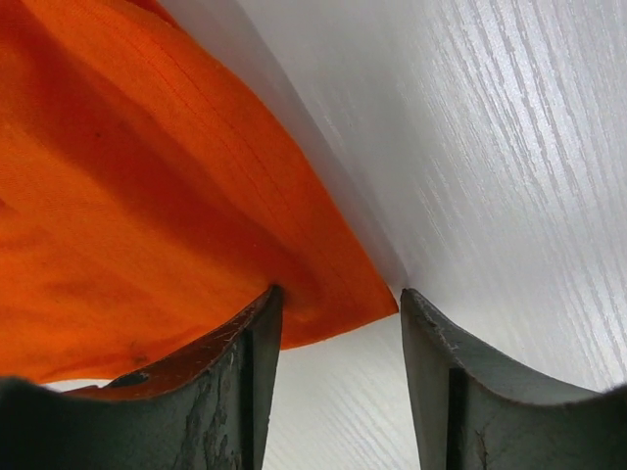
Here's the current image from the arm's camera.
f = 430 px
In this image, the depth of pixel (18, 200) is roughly 13.6 cm.
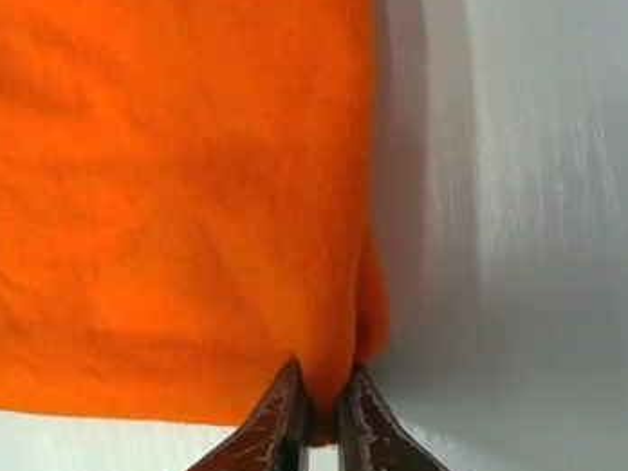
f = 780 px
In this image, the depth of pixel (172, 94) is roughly 14.3 cm.
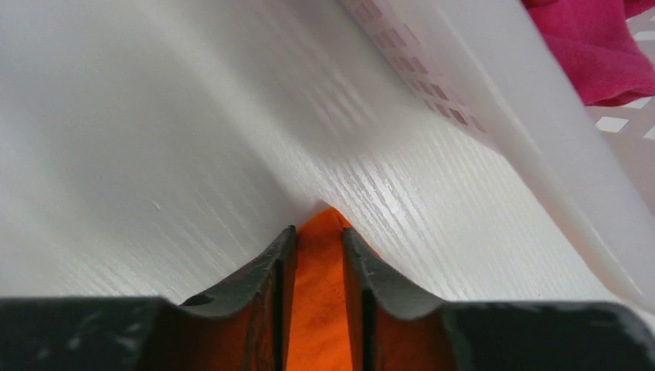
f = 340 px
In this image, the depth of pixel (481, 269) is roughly 17.9 cm.
